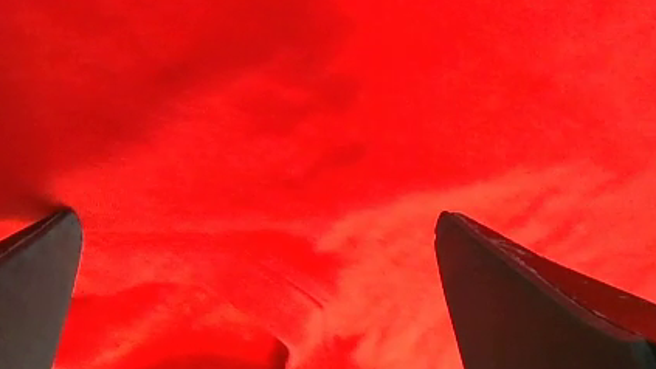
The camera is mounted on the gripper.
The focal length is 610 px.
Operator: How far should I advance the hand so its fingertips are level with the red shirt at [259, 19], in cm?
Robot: I'd say 3.7 centimetres.
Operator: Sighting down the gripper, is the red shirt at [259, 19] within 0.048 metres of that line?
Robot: Yes
